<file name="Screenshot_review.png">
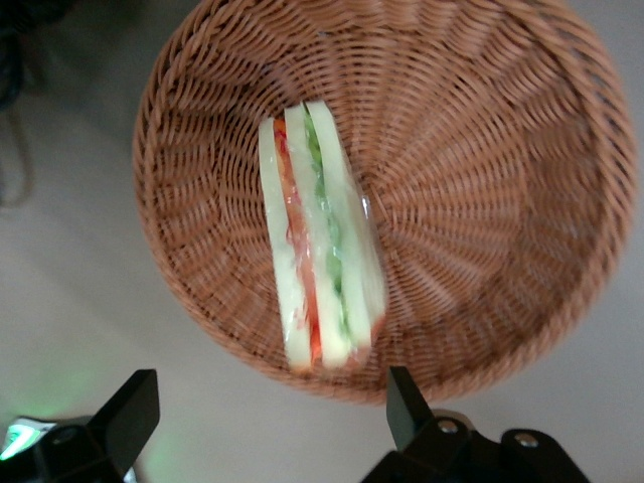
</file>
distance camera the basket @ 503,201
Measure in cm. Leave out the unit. 25.8
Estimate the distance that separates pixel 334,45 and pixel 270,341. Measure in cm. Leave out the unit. 21.3
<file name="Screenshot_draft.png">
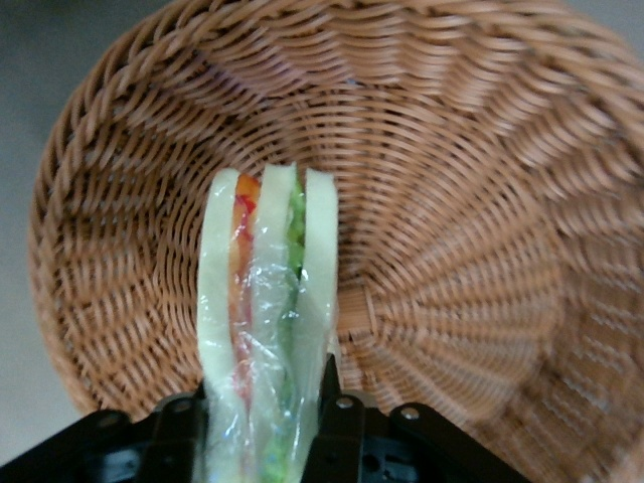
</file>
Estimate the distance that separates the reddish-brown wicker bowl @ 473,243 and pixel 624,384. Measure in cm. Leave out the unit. 9.2
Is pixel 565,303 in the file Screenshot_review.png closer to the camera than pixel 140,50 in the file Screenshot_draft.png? nope
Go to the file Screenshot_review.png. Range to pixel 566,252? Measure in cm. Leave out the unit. 23.7
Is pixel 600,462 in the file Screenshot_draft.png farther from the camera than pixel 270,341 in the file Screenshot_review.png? nope
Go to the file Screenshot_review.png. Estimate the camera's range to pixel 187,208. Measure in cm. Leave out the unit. 27.6
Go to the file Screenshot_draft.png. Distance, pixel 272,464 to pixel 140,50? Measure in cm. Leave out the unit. 15.3
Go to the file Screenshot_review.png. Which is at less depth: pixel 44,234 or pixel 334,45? pixel 334,45
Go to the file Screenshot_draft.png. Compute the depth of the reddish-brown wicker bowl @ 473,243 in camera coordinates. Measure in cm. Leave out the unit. 19.8
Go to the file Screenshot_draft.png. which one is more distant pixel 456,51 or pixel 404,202 pixel 404,202
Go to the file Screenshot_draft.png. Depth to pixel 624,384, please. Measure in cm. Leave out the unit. 17.7
